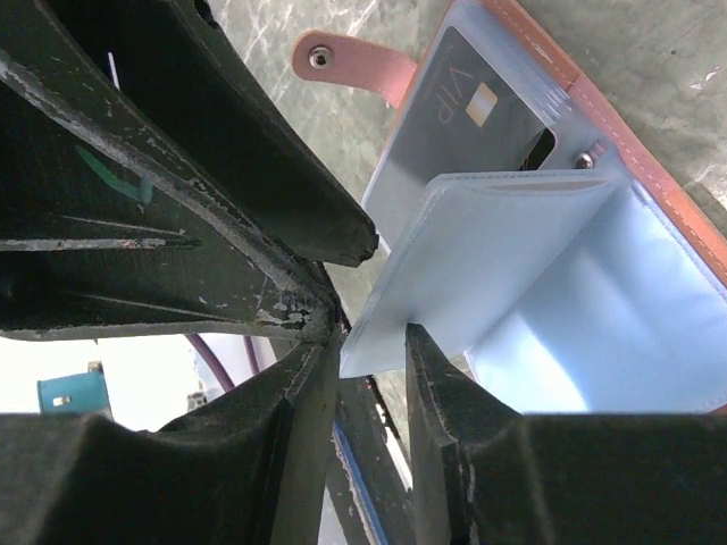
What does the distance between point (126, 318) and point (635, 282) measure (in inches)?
4.96

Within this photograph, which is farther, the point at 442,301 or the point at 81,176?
the point at 442,301

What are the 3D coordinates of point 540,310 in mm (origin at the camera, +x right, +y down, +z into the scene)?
(55, 12, 152)

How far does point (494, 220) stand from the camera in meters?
0.113

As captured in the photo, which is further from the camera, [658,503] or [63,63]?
[63,63]

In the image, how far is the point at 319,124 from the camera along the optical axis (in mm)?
282

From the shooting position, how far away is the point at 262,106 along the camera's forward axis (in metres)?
0.139

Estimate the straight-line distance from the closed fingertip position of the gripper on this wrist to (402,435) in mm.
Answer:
127

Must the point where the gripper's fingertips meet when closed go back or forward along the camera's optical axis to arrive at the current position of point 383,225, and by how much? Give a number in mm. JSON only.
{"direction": "forward", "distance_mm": 54}

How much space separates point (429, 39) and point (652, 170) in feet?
0.344

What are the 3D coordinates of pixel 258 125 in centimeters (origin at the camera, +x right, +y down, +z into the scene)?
(-2.9, -4.0, 13.6)

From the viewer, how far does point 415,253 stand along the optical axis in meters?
0.114

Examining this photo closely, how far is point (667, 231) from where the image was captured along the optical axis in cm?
11.4

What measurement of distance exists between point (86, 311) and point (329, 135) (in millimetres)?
180

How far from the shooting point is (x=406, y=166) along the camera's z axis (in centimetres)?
18.2

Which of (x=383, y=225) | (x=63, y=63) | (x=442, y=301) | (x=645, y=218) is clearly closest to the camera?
(x=63, y=63)

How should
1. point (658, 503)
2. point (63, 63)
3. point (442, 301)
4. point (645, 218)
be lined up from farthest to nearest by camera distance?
1. point (442, 301)
2. point (645, 218)
3. point (63, 63)
4. point (658, 503)

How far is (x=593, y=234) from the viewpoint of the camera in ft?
0.428

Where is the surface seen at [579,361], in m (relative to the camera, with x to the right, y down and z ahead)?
(0.063, 0.026, 0.141)

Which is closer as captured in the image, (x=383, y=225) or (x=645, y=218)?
(x=645, y=218)

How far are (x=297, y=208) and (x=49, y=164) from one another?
6.1 centimetres

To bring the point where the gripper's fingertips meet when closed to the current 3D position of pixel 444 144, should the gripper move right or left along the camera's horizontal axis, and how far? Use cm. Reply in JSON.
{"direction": "right", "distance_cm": 2.5}

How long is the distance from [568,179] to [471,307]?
50 millimetres

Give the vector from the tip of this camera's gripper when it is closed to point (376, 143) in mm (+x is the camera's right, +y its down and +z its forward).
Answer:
(4, -79, 83)

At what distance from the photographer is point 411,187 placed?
0.182 meters

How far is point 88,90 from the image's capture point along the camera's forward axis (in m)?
0.094

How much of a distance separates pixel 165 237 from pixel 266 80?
10.42 inches
